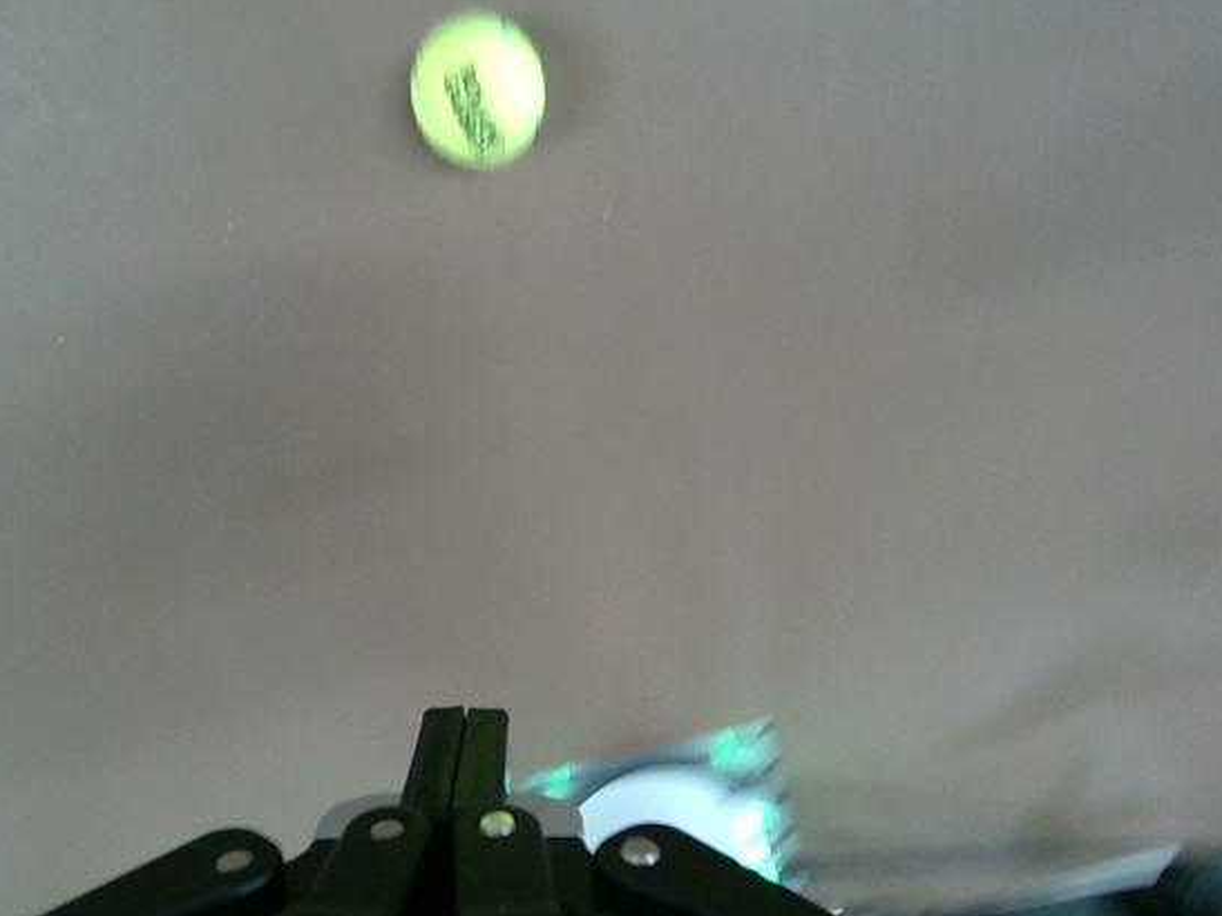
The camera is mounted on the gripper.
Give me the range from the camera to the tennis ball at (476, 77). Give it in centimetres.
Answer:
42.0 cm
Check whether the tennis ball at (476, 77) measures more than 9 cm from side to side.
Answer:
Nope
